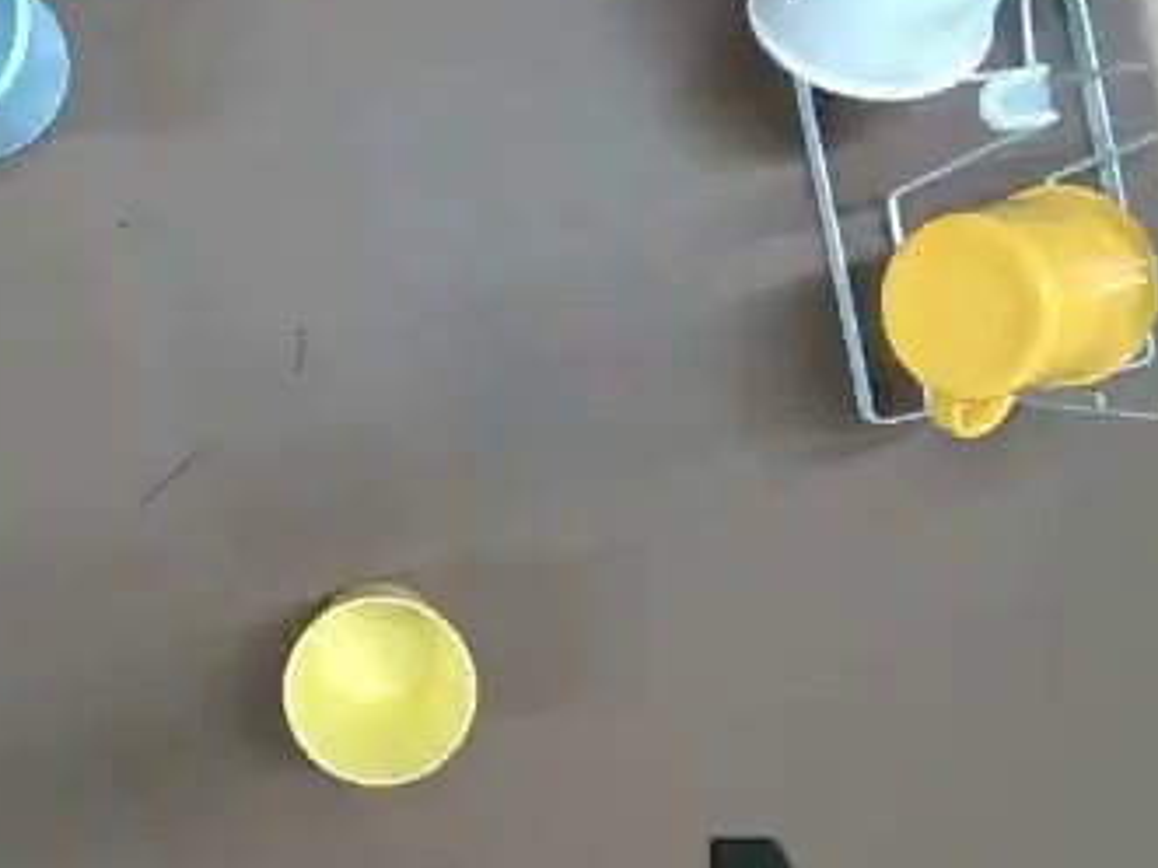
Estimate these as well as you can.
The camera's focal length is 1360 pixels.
To grasp the yellow IKEA cup near <1016, 295>, what opening width is needed? Reply in plain English.
=> Probably around 9.5 cm.
Guess how far the yellow IKEA cup near <1016, 295> is from the lens. Reply in plain English.
=> 45.1 cm, roughly.
